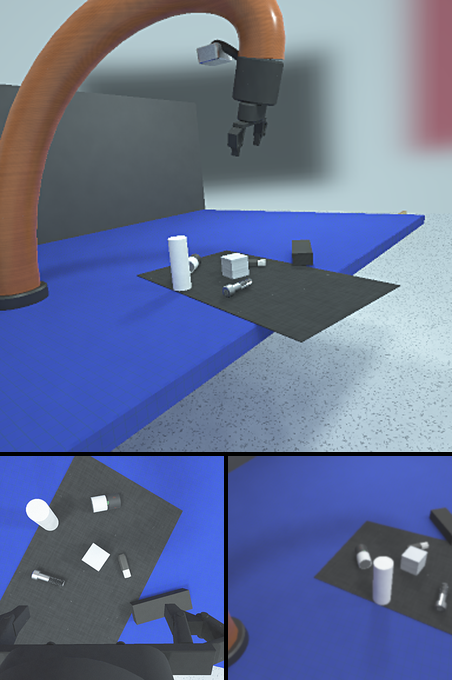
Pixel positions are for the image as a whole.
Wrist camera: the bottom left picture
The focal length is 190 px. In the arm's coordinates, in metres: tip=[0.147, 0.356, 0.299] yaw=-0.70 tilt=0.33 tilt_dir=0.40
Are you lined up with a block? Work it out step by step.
Block: at (95, 557)
Spot straight below the gripper: (90, 579)
Gap right in the image ≈ 0.009 m
Gap up in the image ≈ 0.042 m
Image right, in the arm's axes = (cos(yaw), sin(yaw)) = (cos(-0.70), sin(-0.70)) = (0.765, -0.644)
Image up, in the arm's axes = (-sin(yaw), cos(yaw)) = (0.644, 0.765)
Move = gap right × image right + gap up × image up = 0.009 × (0.765, -0.644) + 0.042 × (0.644, 0.765) = (0.034, 0.026) m
New position = tip + move = (0.147, 0.356) + (0.034, 0.026) = (0.181, 0.382) m
Length of the move = √(0.034² + 0.026²) = 0.043 m
Lined up (within 0.02 m)? 0.043 ≥ 0.02, so no
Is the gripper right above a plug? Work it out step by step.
Plug: at (124, 565)
Spot straight below the gripper: (90, 579)
Gap right in the image ≈ 0.065 m
Gap up in the image ≈ 0.024 m
Image right, in the arm's axes = (cos(yaw), sin(yaw)) = (cos(-0.70), sin(-0.70)) = (0.765, -0.644)
Image up, in the arm's axes = (-sin(yaw), cos(yaw)) = (0.644, 0.765)
Move = gap right × image right + gap up × image up = 0.065 × (0.765, -0.644) + 0.024 × (0.644, 0.765) = (0.065, -0.024) m
New position = tip + move = (0.147, 0.356) + (0.065, -0.024) = (0.212, 0.332) m
Length of the move = √(0.065² + (-0.024)²) = 0.069 m
Lined up (within 0.02 m)? 0.069 ≥ 0.02, so no
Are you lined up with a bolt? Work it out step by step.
Bolt: at (46, 578)
Spot straight below the gripper: (90, 579)
Gap right in the image ≈ -0.078 m
Gap up in the image ≈ 0.005 m
Image right, in the arm's axes = (cos(yaw), sin(yaw)) = (cos(-0.70), sin(-0.70)) = (0.765, -0.644)
Image up, in the arm's axes = (-sin(yaw), cos(yaw)) = (0.644, 0.765)
Move = gap right × image right + gap up × image up = -0.078 × (0.765, -0.644) + 0.005 × (0.644, 0.765) = (-0.056, 0.054) m
New position = tip + move = (0.147, 0.356) + (-0.056, 0.054) = (0.091, 0.410) m
Length of the move = √((-0.056)² + 0.054²) = 0.078 m
Lined up (within 0.02 m)? 0.078 ≥ 0.02, so no
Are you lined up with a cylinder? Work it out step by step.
Cylinder: at (42, 514)
Spot straight below the gripper: (90, 579)
Gap right in the image ≈ -0.065 m
Gap up in the image ≈ 0.101 m
Image right, in the arm's axes = (cos(yaw), sin(yaw)) = (cos(-0.70), sin(-0.70)) = (0.765, -0.644)
Image up, in the arm's axes = (-sin(yaw), cos(yaw)) = (0.644, 0.765)
Move = gap right × image right + gap up × image up = -0.065 × (0.765, -0.644) + 0.101 × (0.644, 0.765) = (0.015, 0.119) m
New position = tip + move = (0.147, 0.356) + (0.015, 0.119) = (0.162, 0.475) m
Length of the move = √(0.015² + 0.119²) = 0.120 m
Lined up (within 0.02 m)? 0.120 ≥ 0.02, so no
